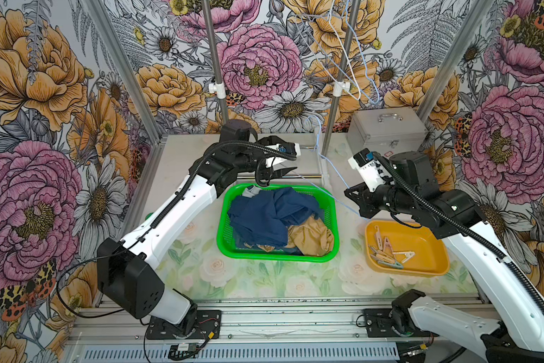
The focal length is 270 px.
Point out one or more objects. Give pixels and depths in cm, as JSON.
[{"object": "metal clothes rack", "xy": [341, 88], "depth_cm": 81.6}]
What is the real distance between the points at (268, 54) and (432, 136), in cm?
75.4
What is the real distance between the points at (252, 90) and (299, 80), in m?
0.194
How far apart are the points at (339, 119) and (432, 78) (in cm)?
39.3
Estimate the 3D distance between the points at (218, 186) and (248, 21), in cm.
62.0
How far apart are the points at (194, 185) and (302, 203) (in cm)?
41.1
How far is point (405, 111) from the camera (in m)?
1.134
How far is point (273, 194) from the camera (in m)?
0.869
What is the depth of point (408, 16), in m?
0.882
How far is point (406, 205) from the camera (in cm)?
52.9
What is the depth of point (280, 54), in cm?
98.2
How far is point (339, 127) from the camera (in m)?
1.258
